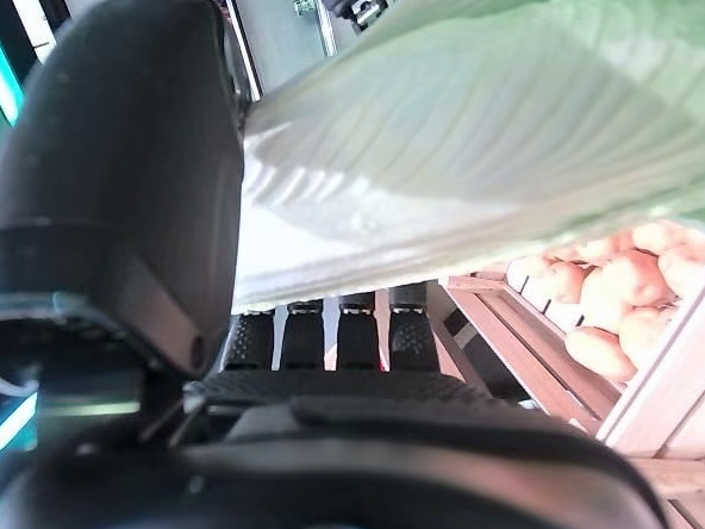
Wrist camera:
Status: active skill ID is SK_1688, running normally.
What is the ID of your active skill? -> My active skill ID is SK_1688.
How far from the camera would you say the cabbage at (470, 135) is? (Unit: centimeters) Roughly is fine. -> 9
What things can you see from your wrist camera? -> A black robotic hand, a pale green leafy vegetable, potato-like produce, wooden crate
Estimate how far from the lens point (549, 13) is. (Unit: centimeters) Roughly is fine. -> 9
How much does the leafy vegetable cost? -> Can't tell; no price is visible.
Please estimate how far point (478, 41) lies from the cabbage at (470, 135). (Unit: centimeters) Roughly is fine. -> 2
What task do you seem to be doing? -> Grasping or handling a vegetable
